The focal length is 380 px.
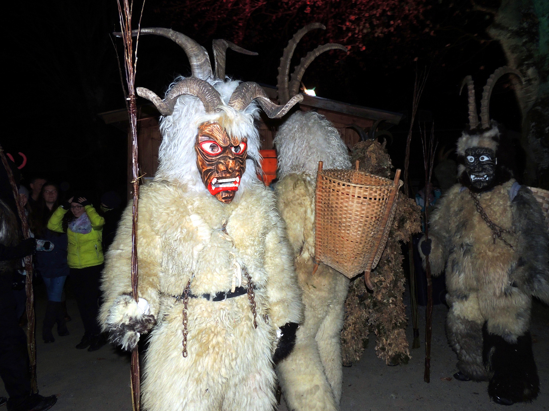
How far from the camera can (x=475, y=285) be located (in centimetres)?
376

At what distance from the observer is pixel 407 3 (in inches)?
333

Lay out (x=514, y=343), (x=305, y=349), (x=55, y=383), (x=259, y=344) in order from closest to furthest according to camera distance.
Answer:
(x=259, y=344) < (x=305, y=349) < (x=514, y=343) < (x=55, y=383)

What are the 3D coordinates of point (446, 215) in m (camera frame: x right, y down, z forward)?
(1.94, 0.11, 4.25)

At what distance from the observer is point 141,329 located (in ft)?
6.43

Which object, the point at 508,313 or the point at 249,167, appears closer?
the point at 249,167

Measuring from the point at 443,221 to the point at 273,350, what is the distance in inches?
108

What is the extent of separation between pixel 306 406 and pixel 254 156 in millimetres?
1894

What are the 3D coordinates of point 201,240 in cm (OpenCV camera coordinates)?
(-44, 21, 226)

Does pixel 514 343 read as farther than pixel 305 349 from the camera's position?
Yes

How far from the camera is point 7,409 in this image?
348 centimetres

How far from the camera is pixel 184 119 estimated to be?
7.81ft

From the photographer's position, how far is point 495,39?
20.0 ft

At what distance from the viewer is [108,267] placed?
2.19m

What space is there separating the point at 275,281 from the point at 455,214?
2536 millimetres

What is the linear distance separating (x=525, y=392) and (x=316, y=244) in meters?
2.56

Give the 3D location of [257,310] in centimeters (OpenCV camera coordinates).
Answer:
(-11, 67, 240)

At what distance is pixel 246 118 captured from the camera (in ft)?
8.10

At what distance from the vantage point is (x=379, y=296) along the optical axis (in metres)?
4.27

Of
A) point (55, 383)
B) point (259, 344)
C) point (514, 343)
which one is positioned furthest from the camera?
point (55, 383)

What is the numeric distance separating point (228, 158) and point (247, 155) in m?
0.30

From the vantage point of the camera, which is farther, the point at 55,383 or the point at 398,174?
the point at 55,383

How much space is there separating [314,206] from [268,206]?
57 cm
